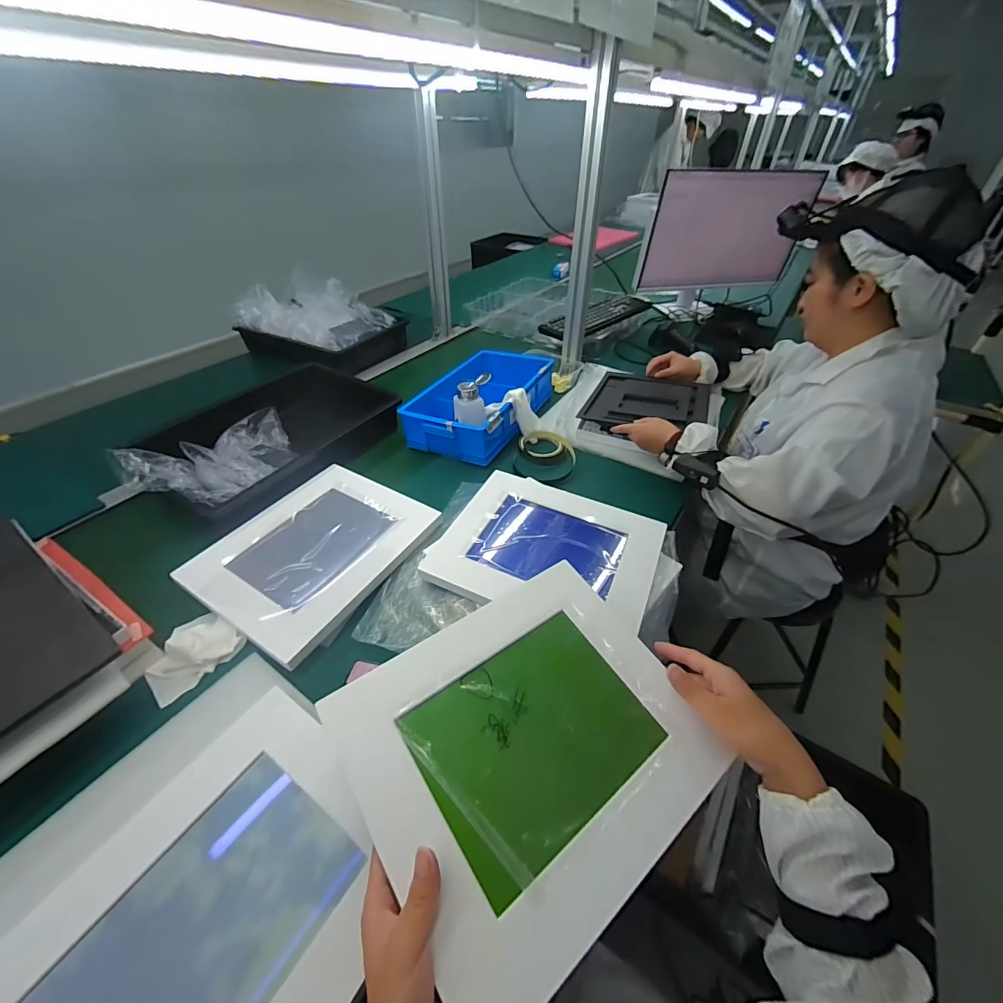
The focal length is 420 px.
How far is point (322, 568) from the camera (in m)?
0.633
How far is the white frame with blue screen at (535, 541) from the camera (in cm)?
63.1
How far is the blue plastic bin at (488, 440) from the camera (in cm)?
93.6
